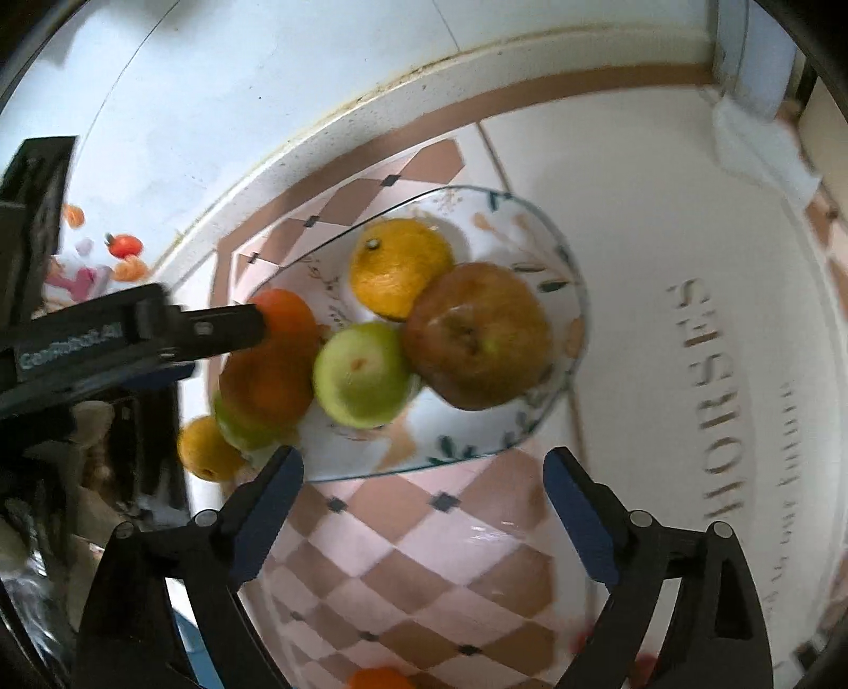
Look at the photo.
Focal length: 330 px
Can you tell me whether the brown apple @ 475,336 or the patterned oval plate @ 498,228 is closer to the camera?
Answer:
The brown apple.
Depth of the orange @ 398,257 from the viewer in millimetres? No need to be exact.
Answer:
150mm.
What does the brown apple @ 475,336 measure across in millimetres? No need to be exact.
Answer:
58mm.
